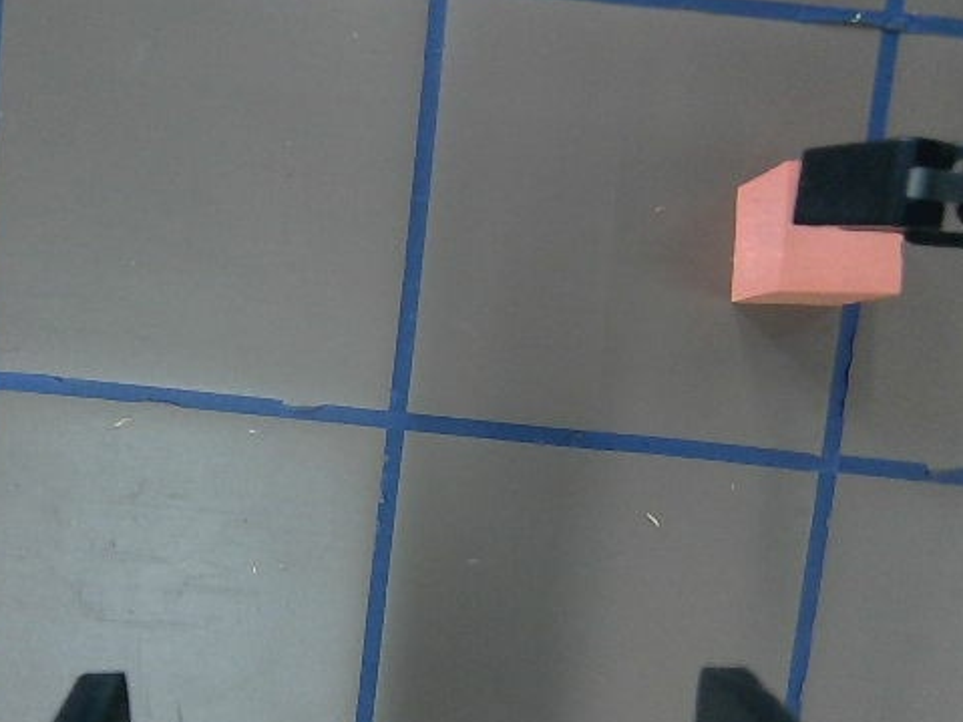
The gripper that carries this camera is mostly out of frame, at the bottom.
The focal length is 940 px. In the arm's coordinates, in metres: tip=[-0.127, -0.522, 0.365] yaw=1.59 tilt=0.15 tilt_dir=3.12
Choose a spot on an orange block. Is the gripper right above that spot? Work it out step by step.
Orange block: at (791, 262)
Where the gripper would land: (377, 490)
Error right in the picture ~ 0.199 m
Error up in the picture ~ 0.112 m
Picture right, in the arm's axes = (cos(yaw), sin(yaw)) = (cos(1.59), sin(1.59)) = (-0.019, 1.000)
Picture up, in the arm's axes = (-sin(yaw), cos(yaw)) = (-1.000, -0.019)
Move = error right * picture right + error up * picture up = 0.199 * (-0.019, 1.000) + 0.112 * (-1.000, -0.019) = (-0.116, 0.197) m
Goal = tip + move = (-0.127, -0.522) + (-0.116, 0.197) = (-0.243, -0.325) m
Length of the move = sqrt((-0.116)**2 + 0.197**2) = 0.229 m
Lined up (within 0.02 m)? 0.229 >= 0.02, so no
